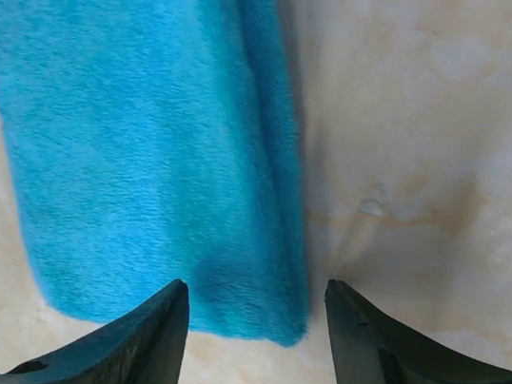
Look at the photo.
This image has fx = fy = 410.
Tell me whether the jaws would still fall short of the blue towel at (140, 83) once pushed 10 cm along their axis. No
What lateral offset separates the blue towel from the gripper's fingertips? 4.1 cm to the left
